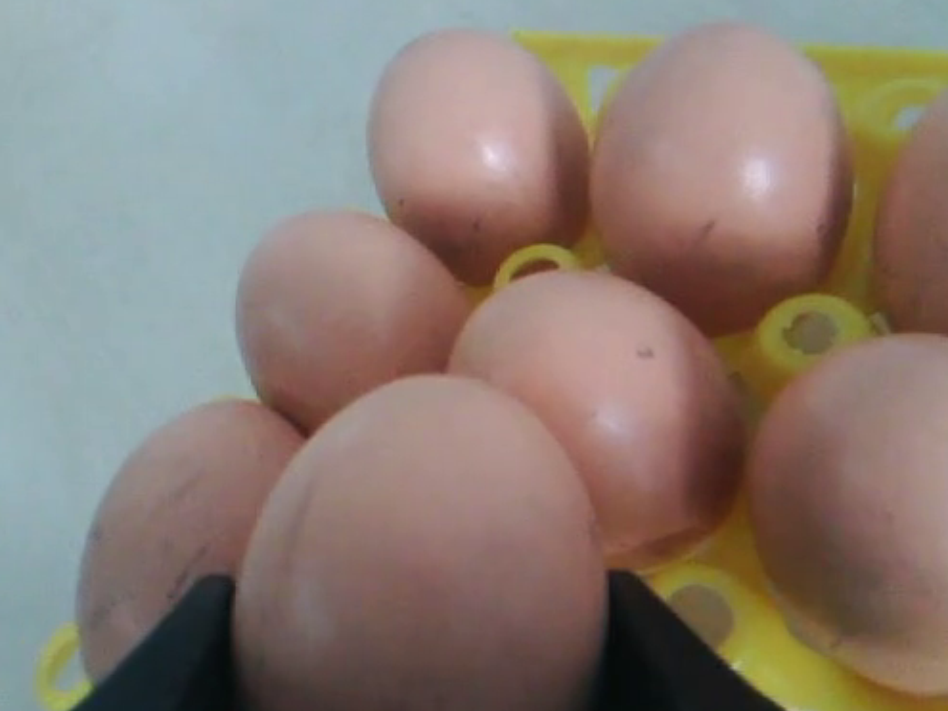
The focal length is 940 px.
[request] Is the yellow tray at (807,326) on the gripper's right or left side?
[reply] Right
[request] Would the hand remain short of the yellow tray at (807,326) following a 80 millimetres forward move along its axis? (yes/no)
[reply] No
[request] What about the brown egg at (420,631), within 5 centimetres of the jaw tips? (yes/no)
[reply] Yes
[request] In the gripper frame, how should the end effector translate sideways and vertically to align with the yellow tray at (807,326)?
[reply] Right 61 millimetres, then up 30 millimetres
